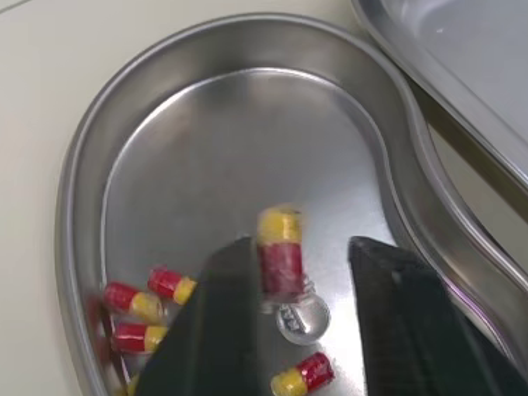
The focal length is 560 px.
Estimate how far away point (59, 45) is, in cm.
20.7
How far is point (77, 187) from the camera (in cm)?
15.2
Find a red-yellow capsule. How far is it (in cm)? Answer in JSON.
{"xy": [121, 297], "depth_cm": 14.7}
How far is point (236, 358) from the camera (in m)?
0.066
